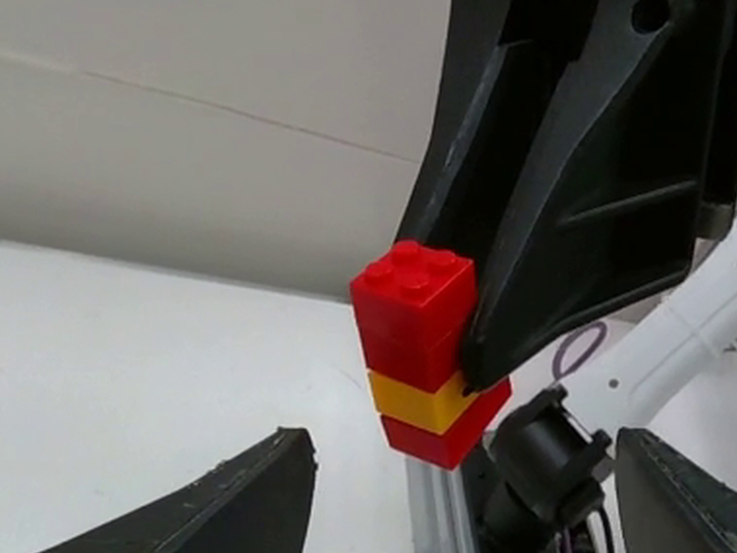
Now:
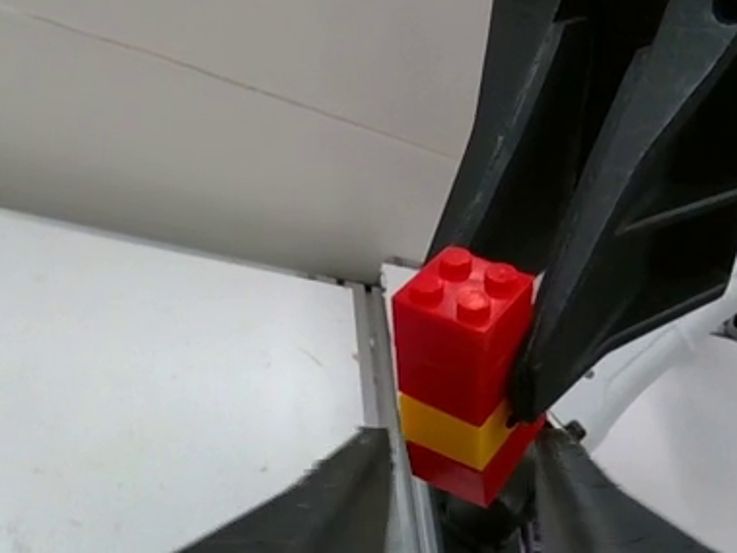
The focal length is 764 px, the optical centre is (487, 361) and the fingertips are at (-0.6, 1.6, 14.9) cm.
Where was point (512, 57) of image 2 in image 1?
[462, 78]
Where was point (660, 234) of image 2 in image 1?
[614, 228]
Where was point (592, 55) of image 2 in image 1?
[547, 74]
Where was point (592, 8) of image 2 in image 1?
[535, 32]
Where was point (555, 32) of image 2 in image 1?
[499, 54]
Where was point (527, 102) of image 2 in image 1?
[475, 116]
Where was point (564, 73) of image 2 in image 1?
[511, 89]
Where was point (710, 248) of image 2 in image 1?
[669, 240]
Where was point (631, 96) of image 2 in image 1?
[562, 104]
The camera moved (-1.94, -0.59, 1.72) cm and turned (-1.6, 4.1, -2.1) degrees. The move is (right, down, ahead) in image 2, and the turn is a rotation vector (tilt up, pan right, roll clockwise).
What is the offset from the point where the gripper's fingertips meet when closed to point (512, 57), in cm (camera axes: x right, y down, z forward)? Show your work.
In image 1: (462, 78)
Lens distortion: small
Corrected for the turn = (462, 78) rotated by (1.6, -4.1, 2.1) degrees = (417, 50)
Disparity in x = 417 - 512 = -95 px
Pixels from centre = 417 - 487 = -70 px
Depth = (focal length * move right - pixels from centre * move ahead) / disparity = (764 * (-1.94) - (-70) * 1.72) / (-95) = (-1482.16 - (-120.4)) / (-95) = -1361.76 / (-95) = 14.3 cm
Right of the camera = (x - centre x) * depth / focal length = (512 - 487) * 14.3 / 764 = 0.5 cm
Down from the camera = (y - centre y) * depth / focal length = (57 - 361) * 14.3 / 764 = -5.7 cm
From the fingertips = (right, down, depth) - fingertips = (0.5, -5.7, 14.3) - (-0.6, 1.6, 14.9) = (1.1, -7.3, -0.6) cm
Between the fingers? no
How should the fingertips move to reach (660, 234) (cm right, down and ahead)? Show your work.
In image 1: (614, 228)
Lens distortion: small
Corrected for the turn = (614, 228) rotated by (1.6, -4.1, 2.1) degrees = (564, 211)
Disparity in x = 564 - 660 = -96 px
Pixels from centre = 564 - 487 = 77 px
Depth = (focal length * move right - pixels from centre * move ahead) / disparity = (764 * (-1.94) - 77 * 1.72) / (-96) = (-1482.16 - 132.44) / (-96) = -1614.6 / (-96) = 16.8 cm
Right of the camera = (x - centre x) * depth / focal length = (660 - 487) * 16.8 / 764 = 3.8 cm
Down from the camera = (y - centre y) * depth / focal length = (234 - 361) * 16.8 / 764 = -2.8 cm
From the fingertips = (right, down, depth) - fingertips = (3.8, -2.8, 16.8) - (-0.6, 1.6, 14.9) = (4.4, -4.4, 1.9) cm
Between the fingers? no
